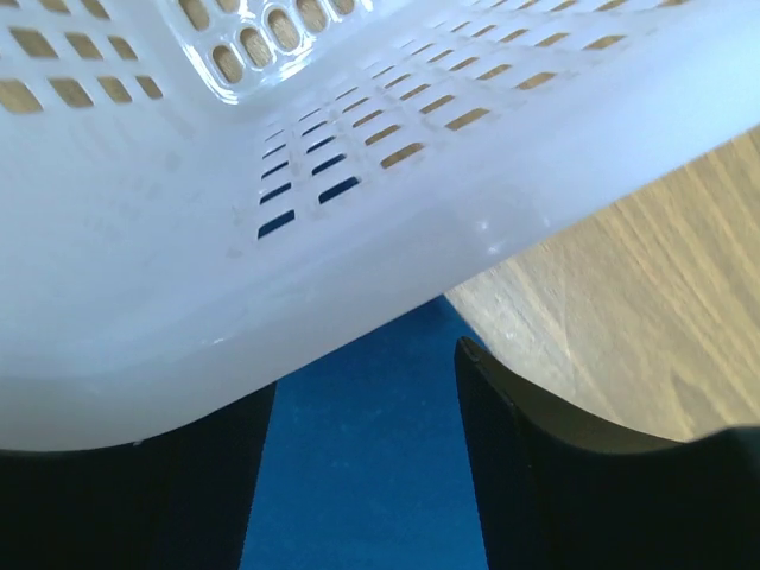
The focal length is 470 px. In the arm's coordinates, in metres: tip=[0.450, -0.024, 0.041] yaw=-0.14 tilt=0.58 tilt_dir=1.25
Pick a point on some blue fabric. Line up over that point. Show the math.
Blue fabric: at (365, 487)
Spot straight below the gripper: (358, 324)
Error right in the picture ≈ 0.001 m
Error up in the picture ≈ -0.074 m
Picture right, in the arm's axes = (cos(yaw), sin(yaw)) = (cos(-0.14), sin(-0.14)) = (0.990, -0.140)
Picture up, in the arm's axes = (-sin(yaw), cos(yaw)) = (0.140, 0.990)
Move = error right × picture right + error up × picture up = 0.001 × (0.990, -0.140) + (-0.074) × (0.140, 0.990) = (-0.009, -0.073) m
Goal = tip + move = (0.450, -0.024) + (-0.009, -0.073) = (0.441, -0.097) m
Length of the move = √((-0.009)² + (-0.073)²) = 0.074 m
Lined up to begin with (within 0.02 m)? 0.074 ≥ 0.02, so no
